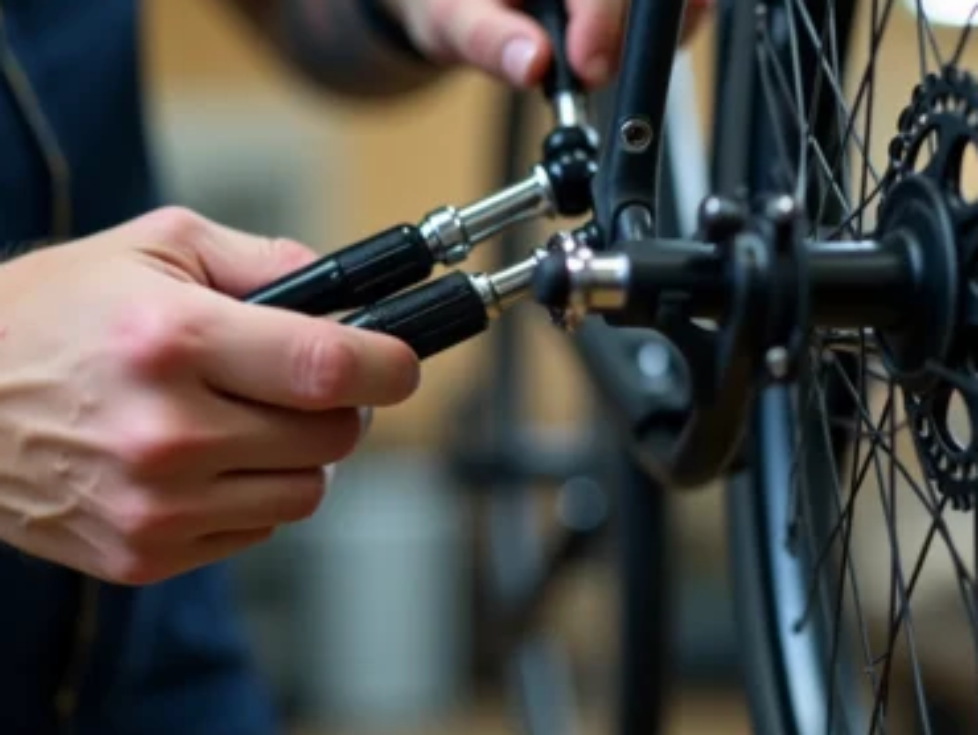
Let me check the distance from the black tool handle seen at (352, 273) to the sprocket seen at (974, 286). Answer in a sentence. The segment joining the black tool handle seen at (352, 273) and the sprocket seen at (974, 286) has a length of 7.6 inches.
What does the black tool handle seen at (352, 273) measure across? Answer in a sentence. The true width of the black tool handle seen at (352, 273) is 0.7 inches.
